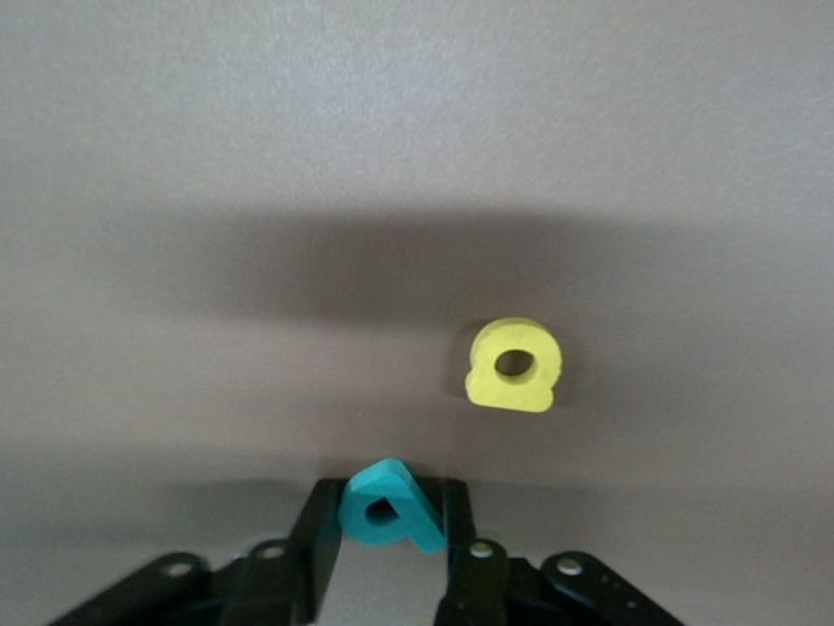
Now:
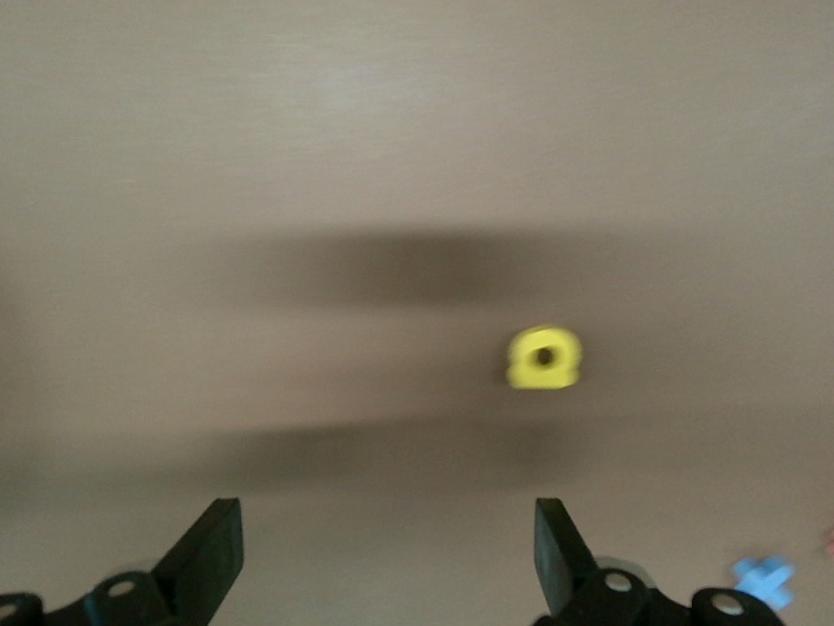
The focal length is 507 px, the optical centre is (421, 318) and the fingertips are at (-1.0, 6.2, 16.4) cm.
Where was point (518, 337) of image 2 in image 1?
[483, 332]
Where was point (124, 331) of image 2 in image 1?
out of view
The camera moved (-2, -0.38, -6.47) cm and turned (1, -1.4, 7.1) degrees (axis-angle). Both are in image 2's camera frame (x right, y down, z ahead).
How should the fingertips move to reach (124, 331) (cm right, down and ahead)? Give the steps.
In image 1: out of view, so can't triangulate
Estimated depth ~ 20.0 cm
Right of the camera = (x - centre x) * depth / focal length = (124 - 421) * 20.0 / 507 = -11.7 cm
Down from the camera = (y - centre y) * depth / focal length = (331 - 318) * 20.0 / 507 = 0.5 cm
From the fingertips = (right, down, depth) - fingertips = (-11.7, 0.5, 20.0) - (-1.0, 6.2, 16.4) = (-10.7, -5.7, 3.6) cm
If I closed now, would that point be between the fingertips? no
